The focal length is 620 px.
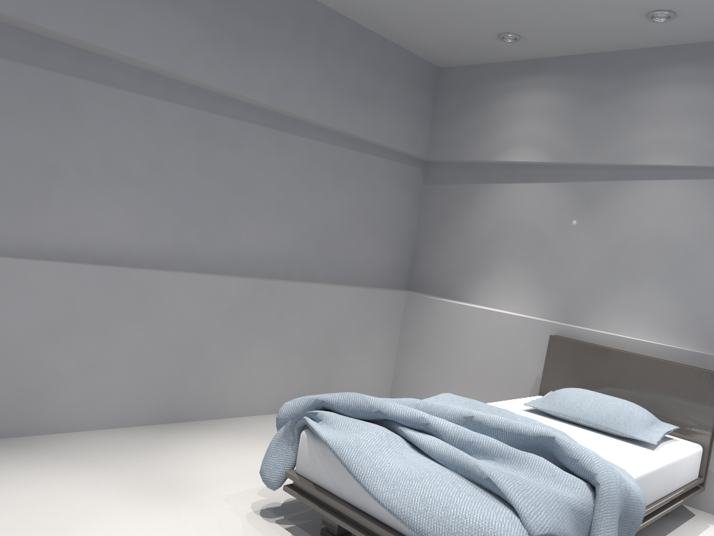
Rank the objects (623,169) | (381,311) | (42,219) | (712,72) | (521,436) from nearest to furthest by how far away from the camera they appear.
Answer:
(521,436) → (42,219) → (712,72) → (623,169) → (381,311)

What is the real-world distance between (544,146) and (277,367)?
2.43 m

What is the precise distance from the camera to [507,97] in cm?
462

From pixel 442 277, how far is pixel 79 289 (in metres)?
2.80

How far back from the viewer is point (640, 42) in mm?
3900

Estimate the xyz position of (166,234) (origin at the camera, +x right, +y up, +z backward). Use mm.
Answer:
(-1119, 195, -3641)

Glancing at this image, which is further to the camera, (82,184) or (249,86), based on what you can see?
(249,86)

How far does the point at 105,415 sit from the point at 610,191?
342 centimetres

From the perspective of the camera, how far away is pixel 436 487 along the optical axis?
2092 millimetres

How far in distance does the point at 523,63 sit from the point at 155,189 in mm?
2795

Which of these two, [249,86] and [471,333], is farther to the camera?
[471,333]

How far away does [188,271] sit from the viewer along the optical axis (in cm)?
377

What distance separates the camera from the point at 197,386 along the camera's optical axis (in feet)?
12.4

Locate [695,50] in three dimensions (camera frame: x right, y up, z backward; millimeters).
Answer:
(2067, 1326, -3776)

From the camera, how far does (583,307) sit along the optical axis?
4.19m

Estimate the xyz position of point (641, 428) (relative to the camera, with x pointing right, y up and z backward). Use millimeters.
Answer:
(1480, -837, -3222)

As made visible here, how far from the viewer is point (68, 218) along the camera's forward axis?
324cm

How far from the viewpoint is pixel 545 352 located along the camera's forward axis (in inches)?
165

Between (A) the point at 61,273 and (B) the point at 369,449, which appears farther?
(A) the point at 61,273

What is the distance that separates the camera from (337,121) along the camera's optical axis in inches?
170

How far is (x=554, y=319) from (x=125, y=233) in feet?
9.42

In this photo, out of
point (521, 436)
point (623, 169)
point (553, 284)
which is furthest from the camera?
point (553, 284)

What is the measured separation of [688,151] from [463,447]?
8.26 ft
